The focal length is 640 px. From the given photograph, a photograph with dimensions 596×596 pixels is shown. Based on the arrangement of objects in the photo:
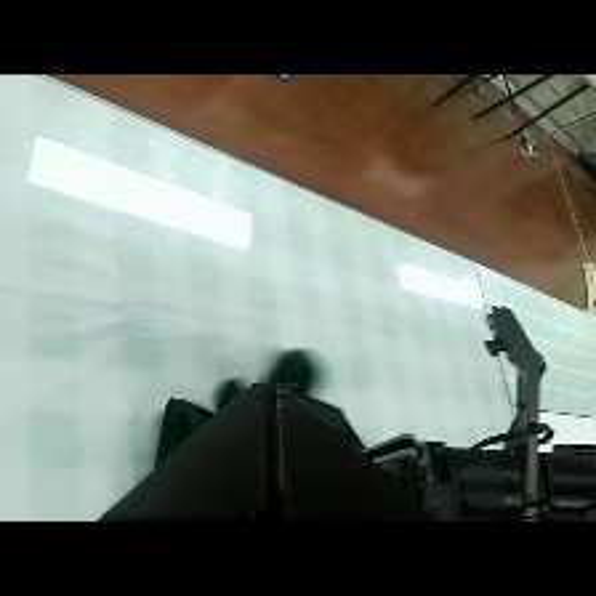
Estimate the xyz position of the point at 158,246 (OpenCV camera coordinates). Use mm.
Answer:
(-108, -56, 578)

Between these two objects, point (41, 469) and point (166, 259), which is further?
point (166, 259)

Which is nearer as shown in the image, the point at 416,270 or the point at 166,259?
the point at 166,259

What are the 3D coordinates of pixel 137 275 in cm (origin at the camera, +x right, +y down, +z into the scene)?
(-12.1, -2.8, 54.9)

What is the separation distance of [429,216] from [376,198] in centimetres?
43.8

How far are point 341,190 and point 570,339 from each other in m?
1.422

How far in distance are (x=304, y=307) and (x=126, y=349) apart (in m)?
0.246

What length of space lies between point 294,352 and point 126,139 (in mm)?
268

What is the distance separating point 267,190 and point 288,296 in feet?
0.425

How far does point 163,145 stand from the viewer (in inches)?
24.69

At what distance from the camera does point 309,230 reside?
2.508ft

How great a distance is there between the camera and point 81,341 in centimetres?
48.9

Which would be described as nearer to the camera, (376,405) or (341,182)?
(376,405)

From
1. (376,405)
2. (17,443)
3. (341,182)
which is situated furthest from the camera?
(341,182)

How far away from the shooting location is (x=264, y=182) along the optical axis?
2.394 feet

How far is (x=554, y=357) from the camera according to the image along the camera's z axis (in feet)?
4.043

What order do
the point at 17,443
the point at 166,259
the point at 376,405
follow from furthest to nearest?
1. the point at 376,405
2. the point at 166,259
3. the point at 17,443

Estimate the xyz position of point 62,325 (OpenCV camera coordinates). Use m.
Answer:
(-0.162, 0.013, 0.482)

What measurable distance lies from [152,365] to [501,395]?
26.24 inches

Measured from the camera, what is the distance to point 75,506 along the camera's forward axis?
1.454 feet

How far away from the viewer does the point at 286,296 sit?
691 mm

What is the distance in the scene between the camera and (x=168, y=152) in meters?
0.629

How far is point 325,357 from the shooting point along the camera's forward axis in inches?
27.84
